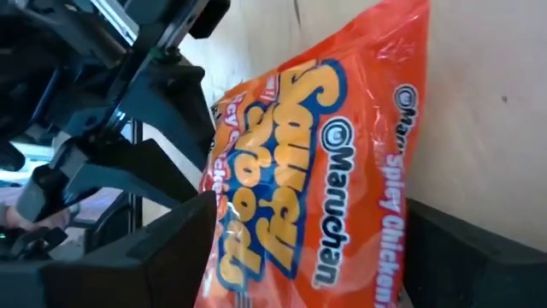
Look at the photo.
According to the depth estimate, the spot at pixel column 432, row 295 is 8.0 cm from the camera.
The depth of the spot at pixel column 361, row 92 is 8.2 cm.
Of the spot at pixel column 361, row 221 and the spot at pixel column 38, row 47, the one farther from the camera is the spot at pixel column 38, row 47.
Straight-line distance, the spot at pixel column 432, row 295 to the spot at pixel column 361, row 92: 6.2 cm.
